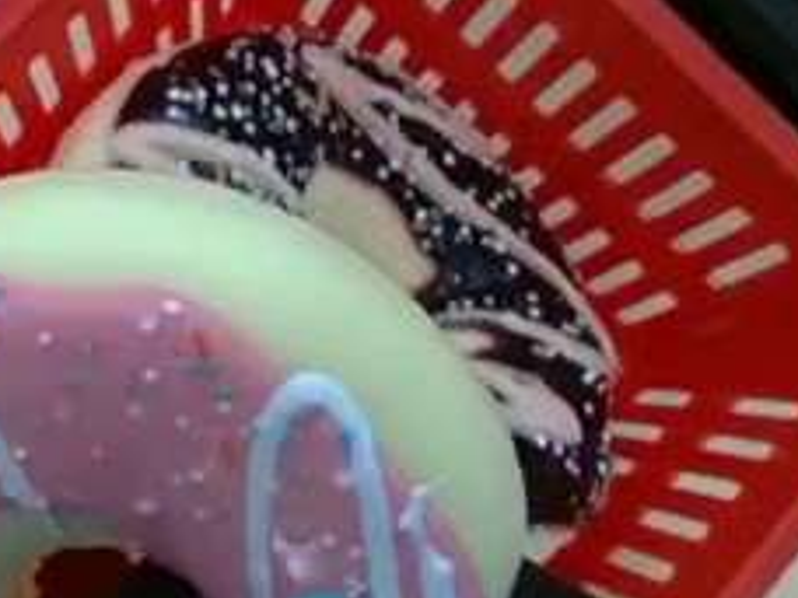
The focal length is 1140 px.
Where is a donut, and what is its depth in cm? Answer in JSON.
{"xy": [274, 117], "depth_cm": 14.3}
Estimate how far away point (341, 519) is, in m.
0.088
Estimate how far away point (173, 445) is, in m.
0.087
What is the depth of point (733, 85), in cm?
13.7
